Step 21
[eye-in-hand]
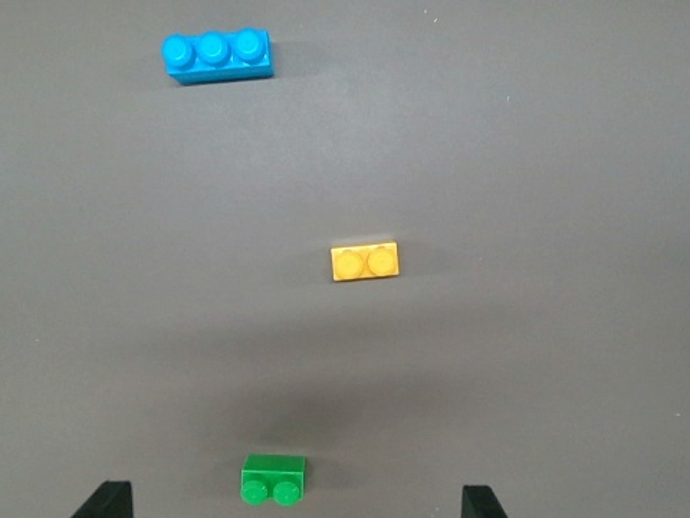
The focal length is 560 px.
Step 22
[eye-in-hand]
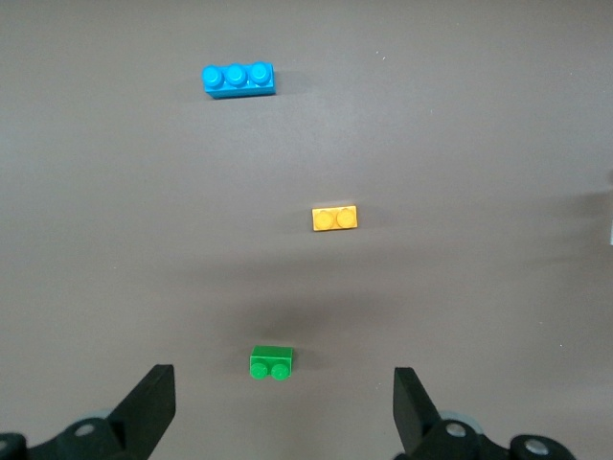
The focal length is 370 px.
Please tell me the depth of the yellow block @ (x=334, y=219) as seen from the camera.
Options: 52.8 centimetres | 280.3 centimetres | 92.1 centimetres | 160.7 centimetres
52.8 centimetres
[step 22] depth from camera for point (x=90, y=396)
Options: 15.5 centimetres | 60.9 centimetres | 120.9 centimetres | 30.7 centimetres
60.9 centimetres
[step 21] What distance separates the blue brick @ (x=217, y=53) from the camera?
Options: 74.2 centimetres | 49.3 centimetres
49.3 centimetres
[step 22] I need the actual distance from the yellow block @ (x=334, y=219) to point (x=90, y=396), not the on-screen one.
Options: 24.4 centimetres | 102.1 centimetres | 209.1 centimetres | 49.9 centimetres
49.9 centimetres
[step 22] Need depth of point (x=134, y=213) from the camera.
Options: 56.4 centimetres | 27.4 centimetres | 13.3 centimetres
56.4 centimetres
